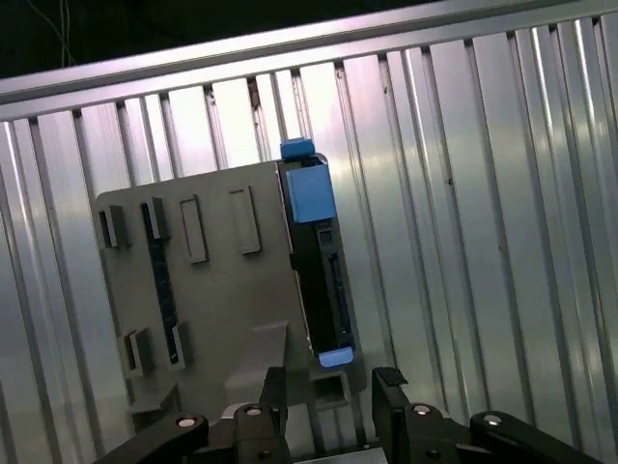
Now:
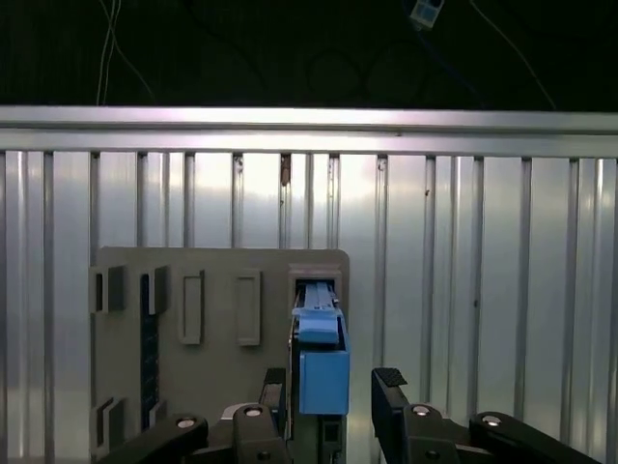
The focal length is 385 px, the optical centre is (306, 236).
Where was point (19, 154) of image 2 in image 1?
[6, 124]
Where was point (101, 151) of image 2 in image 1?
[82, 107]
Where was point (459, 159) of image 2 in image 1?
[407, 52]
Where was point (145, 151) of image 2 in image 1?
[122, 100]
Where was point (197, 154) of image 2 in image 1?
[170, 93]
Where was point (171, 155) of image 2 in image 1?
[146, 98]
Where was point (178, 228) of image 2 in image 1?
[165, 164]
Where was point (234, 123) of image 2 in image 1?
[198, 58]
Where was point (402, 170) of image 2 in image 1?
[358, 73]
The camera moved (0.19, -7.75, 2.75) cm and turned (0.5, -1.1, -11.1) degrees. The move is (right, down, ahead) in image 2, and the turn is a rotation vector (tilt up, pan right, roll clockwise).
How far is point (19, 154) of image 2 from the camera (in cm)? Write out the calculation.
Match in image 1: (6, 124)
Lens distortion: small
With the camera's turn undone = (6, 124) rotated by (-0.5, 1.1, 11.1) degrees = (45, 75)
Disparity in y = 75 − 154 = -79 px
Pixels from centre = 75 − 236 = -161 px
Depth = (focal length × move down − pixels from centre × move ahead) / disparity = (385 × (-7.75) − (-161) × 2.75) / (-79) = (-2983.75 − (-442.75)) / (-79) = -2541 / (-79) = 32.2 cm
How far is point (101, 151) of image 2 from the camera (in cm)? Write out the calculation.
Match in image 1: (82, 107)
Lens distortion: small
With the camera's turn undone = (82, 107) rotated by (-0.5, 1.1, 11.1) degrees = (121, 73)
Disparity in y = 73 − 151 = -78 px
Pixels from centre = 73 − 236 = -163 px
Depth = (focal length × move down − pixels from centre × move ahead) / disparity = (385 × (-7.75) − (-163) × 2.75) / (-78) = (-2983.75 − (-448.25)) / (-78) = -2535.5 / (-78) = 32.5 cm
